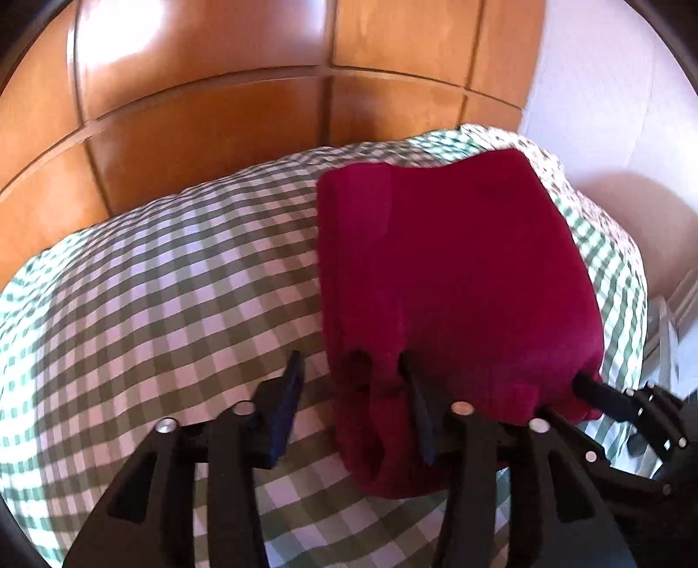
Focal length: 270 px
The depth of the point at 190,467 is 6.3 cm.
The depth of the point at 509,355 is 10.7 cm.
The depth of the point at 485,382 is 10.5 cm.
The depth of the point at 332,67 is 32.5 cm.
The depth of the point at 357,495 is 10.4 cm.
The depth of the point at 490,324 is 11.5 cm.
